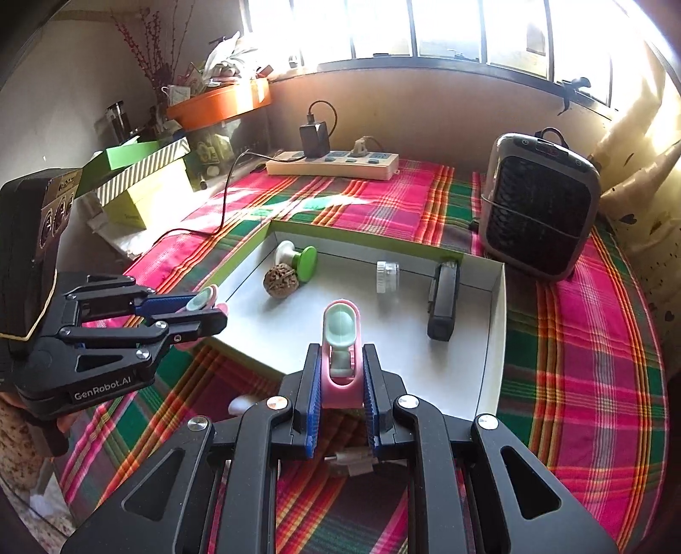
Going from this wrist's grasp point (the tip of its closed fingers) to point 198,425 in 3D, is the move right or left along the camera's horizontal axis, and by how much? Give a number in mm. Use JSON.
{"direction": "left", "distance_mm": 44}

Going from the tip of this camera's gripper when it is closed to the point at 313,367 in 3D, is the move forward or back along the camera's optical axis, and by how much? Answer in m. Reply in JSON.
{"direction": "back", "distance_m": 0.030}

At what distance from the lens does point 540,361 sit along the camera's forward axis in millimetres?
159

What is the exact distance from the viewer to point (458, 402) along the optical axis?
152 mm

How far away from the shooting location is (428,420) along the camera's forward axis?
68 millimetres

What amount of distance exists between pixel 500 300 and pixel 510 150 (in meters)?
0.13

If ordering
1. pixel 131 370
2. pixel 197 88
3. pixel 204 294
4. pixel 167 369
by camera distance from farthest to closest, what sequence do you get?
pixel 197 88
pixel 167 369
pixel 204 294
pixel 131 370

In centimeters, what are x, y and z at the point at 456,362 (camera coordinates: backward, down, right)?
(-17.2, 5.6, 8.7)

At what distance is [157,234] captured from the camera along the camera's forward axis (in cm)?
39.5

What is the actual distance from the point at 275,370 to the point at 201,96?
0.58m

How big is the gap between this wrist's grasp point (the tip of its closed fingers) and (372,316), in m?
0.09

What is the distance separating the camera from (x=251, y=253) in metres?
0.26

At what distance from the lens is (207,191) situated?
1.607 ft

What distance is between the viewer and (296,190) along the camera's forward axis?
1.350 ft

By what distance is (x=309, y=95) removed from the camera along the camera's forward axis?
19.83 inches

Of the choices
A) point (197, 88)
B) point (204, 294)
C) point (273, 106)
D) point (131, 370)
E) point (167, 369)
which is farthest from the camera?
point (273, 106)

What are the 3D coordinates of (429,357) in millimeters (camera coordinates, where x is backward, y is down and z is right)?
(-180, 53, 67)

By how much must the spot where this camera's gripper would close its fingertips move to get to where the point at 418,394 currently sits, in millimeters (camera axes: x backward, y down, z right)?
(-33, 37, 53)

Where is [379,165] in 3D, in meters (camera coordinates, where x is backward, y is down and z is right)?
(-0.388, -0.194, 0.066)

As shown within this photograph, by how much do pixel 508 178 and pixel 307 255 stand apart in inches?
7.80

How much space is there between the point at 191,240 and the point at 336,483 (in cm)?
36.2

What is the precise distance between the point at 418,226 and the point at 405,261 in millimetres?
87

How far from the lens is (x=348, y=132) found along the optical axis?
530mm

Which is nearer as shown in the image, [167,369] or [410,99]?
[167,369]

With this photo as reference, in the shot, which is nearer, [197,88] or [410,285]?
[410,285]

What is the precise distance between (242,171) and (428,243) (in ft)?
1.58

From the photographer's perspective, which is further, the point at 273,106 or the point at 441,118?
the point at 273,106
